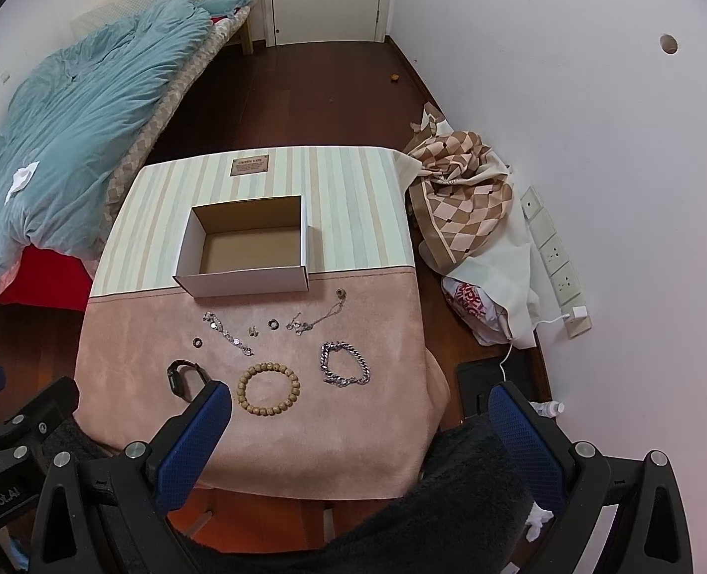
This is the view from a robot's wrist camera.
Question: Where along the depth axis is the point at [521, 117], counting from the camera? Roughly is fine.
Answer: 0.73 meters

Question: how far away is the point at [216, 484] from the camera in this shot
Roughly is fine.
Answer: 0.32 meters

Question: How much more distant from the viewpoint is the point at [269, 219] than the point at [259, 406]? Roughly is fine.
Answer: 0.10 meters

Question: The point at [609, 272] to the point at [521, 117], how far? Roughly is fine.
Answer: 0.53 meters

